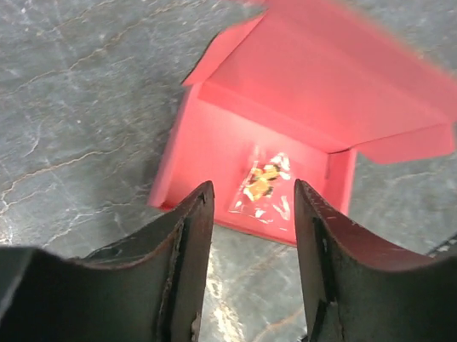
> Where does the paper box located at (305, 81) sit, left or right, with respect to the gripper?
Right
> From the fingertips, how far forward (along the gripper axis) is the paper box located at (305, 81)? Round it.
Approximately 2 in
